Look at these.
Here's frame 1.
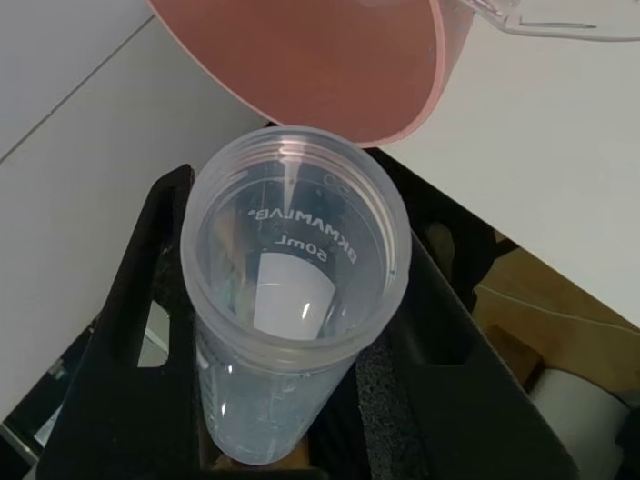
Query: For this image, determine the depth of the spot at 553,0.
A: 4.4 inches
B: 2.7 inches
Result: A: 4.4 inches
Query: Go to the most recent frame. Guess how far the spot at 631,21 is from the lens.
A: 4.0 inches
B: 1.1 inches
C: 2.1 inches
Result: A: 4.0 inches
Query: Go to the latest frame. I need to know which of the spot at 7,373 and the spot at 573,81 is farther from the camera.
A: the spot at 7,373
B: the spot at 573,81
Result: A: the spot at 7,373
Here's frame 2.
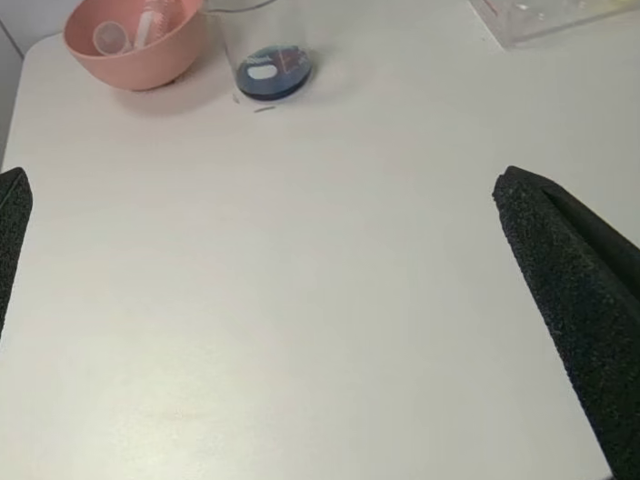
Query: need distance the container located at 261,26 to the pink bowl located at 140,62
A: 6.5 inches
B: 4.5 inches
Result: B: 4.5 inches
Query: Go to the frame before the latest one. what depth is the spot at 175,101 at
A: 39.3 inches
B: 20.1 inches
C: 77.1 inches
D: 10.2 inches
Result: B: 20.1 inches
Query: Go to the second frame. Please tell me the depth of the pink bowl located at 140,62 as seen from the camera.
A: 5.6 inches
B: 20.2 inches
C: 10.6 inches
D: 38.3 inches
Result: B: 20.2 inches
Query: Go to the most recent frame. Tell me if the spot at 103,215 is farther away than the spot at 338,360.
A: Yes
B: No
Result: A: Yes
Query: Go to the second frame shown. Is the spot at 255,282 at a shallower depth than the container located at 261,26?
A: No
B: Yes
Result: B: Yes
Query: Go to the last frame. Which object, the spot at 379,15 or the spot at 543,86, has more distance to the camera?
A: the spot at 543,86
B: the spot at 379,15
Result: B: the spot at 379,15
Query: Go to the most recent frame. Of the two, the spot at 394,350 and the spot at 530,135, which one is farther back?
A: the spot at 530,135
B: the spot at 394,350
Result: A: the spot at 530,135
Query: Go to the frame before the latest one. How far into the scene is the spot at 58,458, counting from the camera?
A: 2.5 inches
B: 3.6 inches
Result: A: 2.5 inches
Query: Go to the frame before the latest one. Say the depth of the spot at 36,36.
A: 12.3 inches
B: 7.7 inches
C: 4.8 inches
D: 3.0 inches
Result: A: 12.3 inches
